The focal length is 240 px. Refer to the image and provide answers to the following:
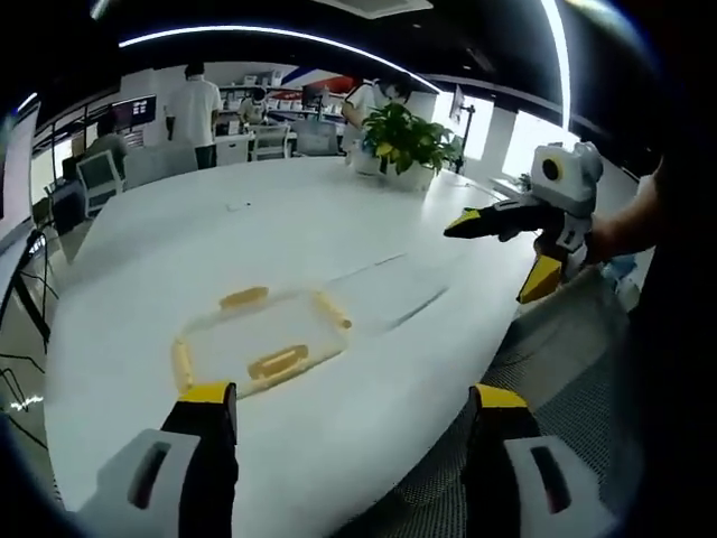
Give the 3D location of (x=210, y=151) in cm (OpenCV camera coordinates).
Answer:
(-165.9, -143.0, 204.8)

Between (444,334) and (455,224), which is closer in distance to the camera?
(455,224)

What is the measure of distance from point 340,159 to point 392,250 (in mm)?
1049

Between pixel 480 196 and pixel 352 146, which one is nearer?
pixel 352 146

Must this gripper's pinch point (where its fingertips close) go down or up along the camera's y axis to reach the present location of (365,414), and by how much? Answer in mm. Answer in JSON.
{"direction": "down", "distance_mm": 77}

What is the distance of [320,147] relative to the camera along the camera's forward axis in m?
2.286

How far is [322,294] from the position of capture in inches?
12.63

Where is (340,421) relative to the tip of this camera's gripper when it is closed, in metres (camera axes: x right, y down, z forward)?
(-0.012, 0.079, 0.061)

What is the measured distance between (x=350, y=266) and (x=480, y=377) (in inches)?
10.11

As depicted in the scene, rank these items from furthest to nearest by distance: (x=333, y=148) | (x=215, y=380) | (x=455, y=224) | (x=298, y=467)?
1. (x=333, y=148)
2. (x=455, y=224)
3. (x=215, y=380)
4. (x=298, y=467)

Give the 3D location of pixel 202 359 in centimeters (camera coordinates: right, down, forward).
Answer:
(-16.4, 8.7, 20.4)

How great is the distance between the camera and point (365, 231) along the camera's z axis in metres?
0.503

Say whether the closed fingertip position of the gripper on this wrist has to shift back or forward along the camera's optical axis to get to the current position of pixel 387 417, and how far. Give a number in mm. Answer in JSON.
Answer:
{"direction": "forward", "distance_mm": 70}

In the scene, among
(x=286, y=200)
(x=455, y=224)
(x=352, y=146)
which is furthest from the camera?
(x=352, y=146)

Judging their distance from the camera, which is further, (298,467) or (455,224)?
(455,224)

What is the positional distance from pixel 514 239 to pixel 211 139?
2.973 metres

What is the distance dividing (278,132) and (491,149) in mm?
4452

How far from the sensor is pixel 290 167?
3.113ft

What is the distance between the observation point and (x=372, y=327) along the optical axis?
0.286 meters

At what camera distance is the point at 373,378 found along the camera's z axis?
0.228m

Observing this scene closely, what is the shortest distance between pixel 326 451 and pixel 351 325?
5.99 inches

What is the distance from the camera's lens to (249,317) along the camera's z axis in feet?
0.867

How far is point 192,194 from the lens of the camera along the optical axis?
1.941ft

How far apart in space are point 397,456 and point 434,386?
0.298 feet

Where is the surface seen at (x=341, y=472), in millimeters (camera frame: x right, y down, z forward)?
(-12, 159, 145)

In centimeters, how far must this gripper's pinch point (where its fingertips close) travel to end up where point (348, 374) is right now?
11.4

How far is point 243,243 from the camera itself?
39.4 centimetres
